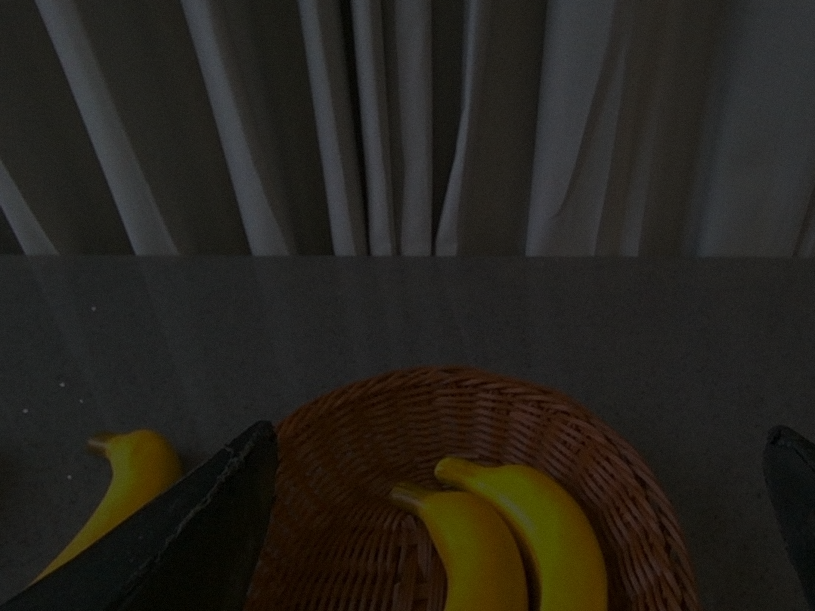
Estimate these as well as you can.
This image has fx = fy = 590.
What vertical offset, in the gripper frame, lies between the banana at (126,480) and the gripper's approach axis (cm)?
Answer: 19.5 cm down.
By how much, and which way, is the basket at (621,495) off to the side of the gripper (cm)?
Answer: 7.0 cm right.
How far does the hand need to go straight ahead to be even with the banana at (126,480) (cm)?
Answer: About 17.6 cm.
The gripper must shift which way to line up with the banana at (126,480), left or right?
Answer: Left.
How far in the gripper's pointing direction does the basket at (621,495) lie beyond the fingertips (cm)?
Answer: About 14.6 cm.
